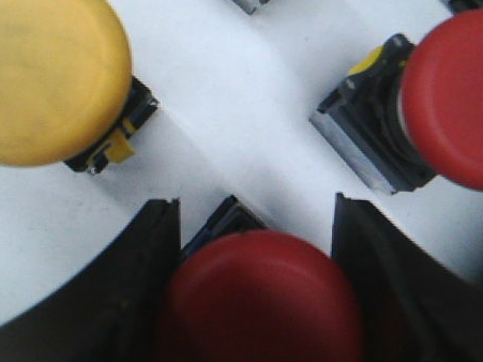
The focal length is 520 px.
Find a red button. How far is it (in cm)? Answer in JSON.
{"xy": [258, 310], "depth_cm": 9.6}
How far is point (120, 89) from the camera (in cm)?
10.0
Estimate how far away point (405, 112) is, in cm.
11.0
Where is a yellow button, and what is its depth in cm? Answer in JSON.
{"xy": [23, 63], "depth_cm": 9.6}
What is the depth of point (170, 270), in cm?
12.0
